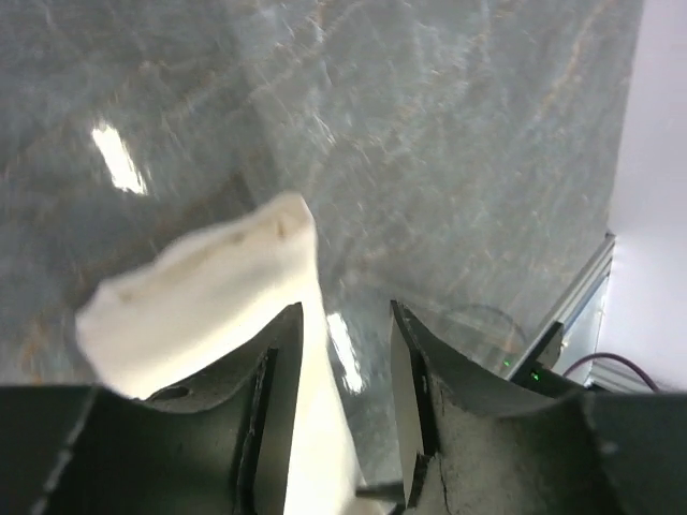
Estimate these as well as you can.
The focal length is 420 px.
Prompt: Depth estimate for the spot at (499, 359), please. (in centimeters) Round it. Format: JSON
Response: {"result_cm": 45}

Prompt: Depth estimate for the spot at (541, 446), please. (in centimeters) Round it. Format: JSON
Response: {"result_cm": 4}

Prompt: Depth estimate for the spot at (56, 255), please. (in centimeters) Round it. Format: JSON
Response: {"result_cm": 13}

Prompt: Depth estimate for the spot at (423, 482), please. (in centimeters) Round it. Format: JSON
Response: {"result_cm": 8}

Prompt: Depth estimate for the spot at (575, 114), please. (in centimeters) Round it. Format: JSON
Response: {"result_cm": 40}

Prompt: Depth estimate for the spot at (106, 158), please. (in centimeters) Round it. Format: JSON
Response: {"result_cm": 14}

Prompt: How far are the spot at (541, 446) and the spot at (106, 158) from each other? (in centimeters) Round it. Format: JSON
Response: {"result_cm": 15}

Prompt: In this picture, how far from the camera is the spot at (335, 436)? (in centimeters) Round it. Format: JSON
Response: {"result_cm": 25}

